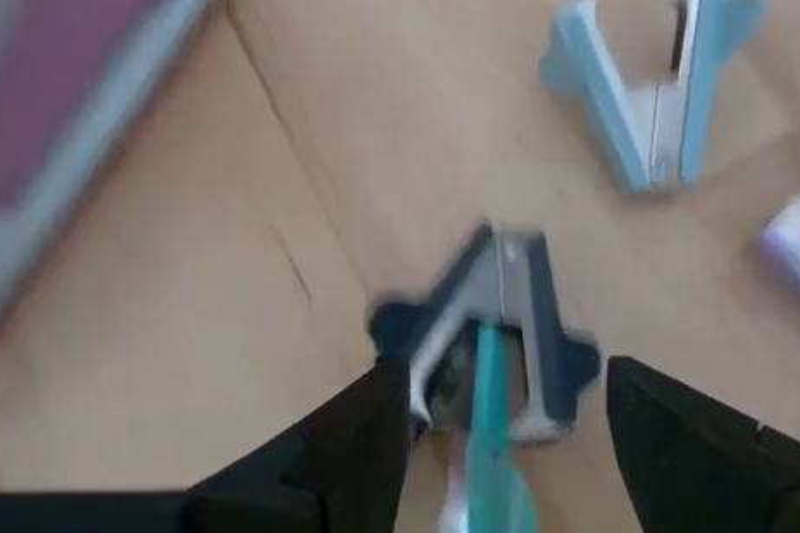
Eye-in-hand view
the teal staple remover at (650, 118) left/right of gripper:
right
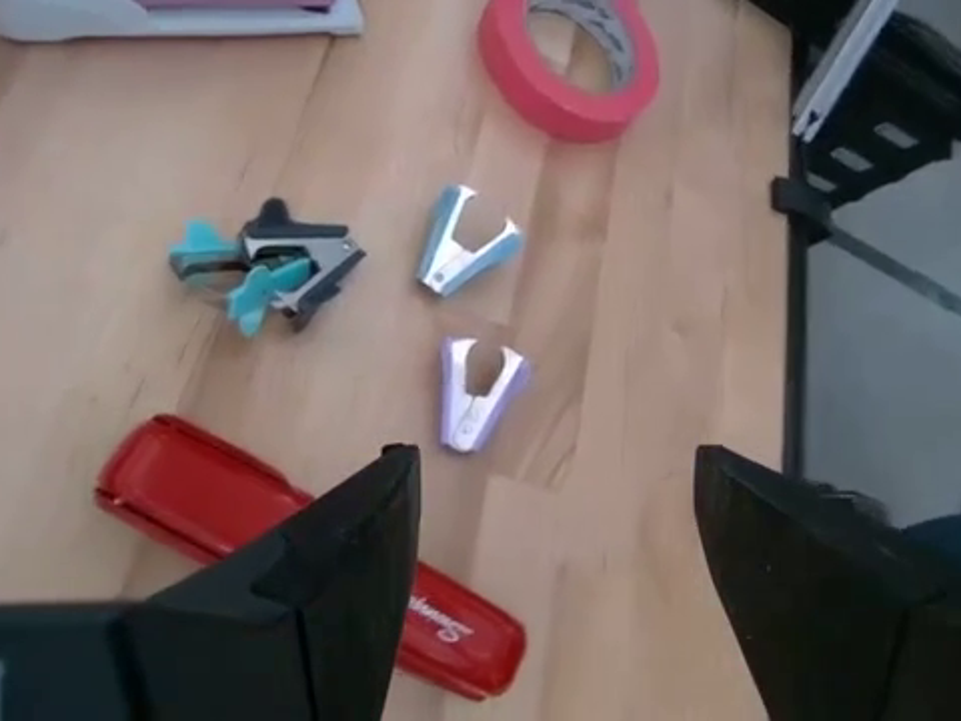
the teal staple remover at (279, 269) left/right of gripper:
left
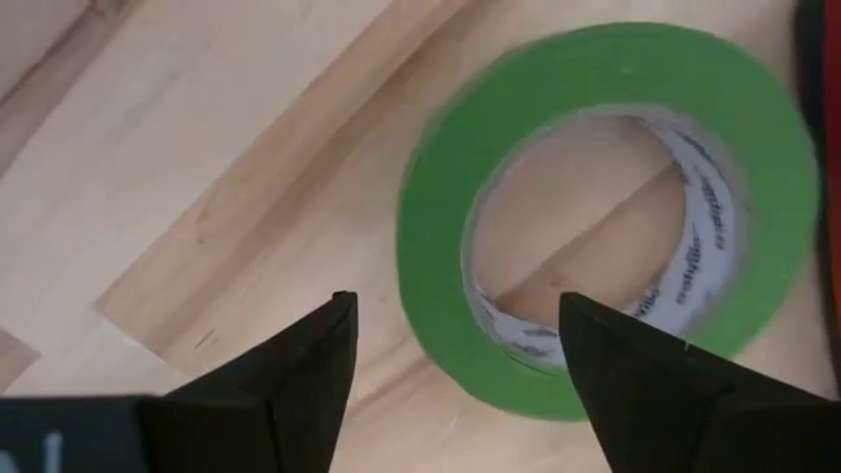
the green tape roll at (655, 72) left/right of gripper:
right
